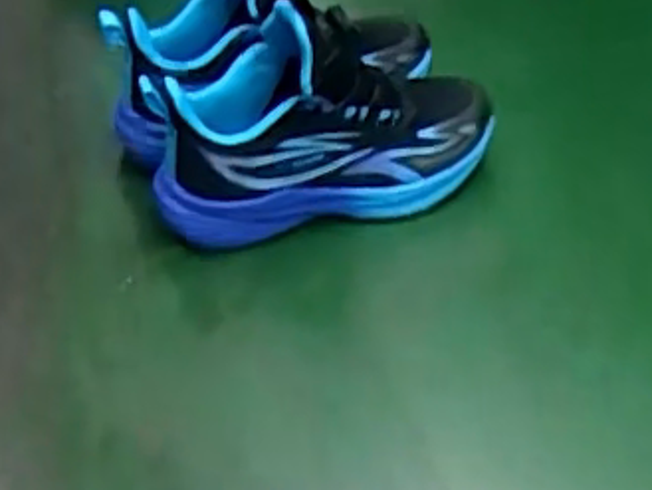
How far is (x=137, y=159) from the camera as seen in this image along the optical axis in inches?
30.34

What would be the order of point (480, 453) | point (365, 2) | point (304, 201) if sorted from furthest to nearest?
1. point (365, 2)
2. point (304, 201)
3. point (480, 453)

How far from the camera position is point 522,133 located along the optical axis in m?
0.803

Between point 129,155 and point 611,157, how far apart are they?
13.00 inches

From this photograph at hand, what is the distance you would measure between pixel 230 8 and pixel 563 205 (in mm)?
258

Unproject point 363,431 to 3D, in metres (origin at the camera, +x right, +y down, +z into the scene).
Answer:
(0.020, 0.103, 0.627)

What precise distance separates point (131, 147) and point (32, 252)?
0.340 ft

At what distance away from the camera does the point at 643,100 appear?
2.676 feet

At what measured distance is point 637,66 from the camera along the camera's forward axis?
0.830 meters

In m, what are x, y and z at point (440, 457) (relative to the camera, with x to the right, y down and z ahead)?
(0.062, 0.115, 0.618)

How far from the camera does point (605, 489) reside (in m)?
0.610

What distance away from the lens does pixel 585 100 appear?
0.821m

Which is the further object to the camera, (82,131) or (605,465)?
(82,131)

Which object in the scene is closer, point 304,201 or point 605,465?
point 605,465

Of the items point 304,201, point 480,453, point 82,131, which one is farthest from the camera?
point 82,131

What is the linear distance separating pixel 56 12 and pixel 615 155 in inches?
21.10

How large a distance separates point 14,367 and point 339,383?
19.5cm

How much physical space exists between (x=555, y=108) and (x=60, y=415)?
0.414m

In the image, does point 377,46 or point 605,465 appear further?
point 377,46

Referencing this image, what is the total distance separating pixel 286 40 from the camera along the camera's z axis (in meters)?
0.712

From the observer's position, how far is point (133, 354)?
0.672 metres

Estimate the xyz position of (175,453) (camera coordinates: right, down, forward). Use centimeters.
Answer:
(-8.2, 11.4, 61.1)

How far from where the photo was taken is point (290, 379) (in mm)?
649
